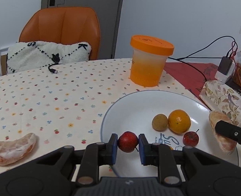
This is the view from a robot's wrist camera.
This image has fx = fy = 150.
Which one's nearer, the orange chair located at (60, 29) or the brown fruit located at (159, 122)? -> the brown fruit
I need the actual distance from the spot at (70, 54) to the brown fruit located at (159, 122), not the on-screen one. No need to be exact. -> about 0.59m
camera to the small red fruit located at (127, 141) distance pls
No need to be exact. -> about 0.13m
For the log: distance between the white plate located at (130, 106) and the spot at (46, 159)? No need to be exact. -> about 0.17m
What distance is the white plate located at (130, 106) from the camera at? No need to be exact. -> about 0.23m
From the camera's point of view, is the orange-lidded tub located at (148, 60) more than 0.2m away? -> yep
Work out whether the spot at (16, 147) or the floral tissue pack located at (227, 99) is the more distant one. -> the floral tissue pack located at (227, 99)
